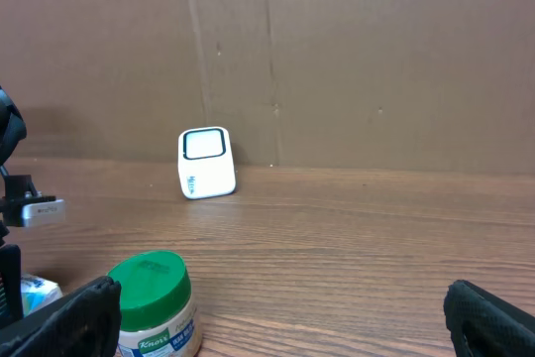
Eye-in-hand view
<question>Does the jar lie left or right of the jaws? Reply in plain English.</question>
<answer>The jar? left.</answer>
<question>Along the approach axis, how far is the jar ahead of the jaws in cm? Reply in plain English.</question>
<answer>9.9 centimetres.</answer>
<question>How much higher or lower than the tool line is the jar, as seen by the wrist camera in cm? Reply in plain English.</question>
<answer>Estimate: 13.5 centimetres down.</answer>
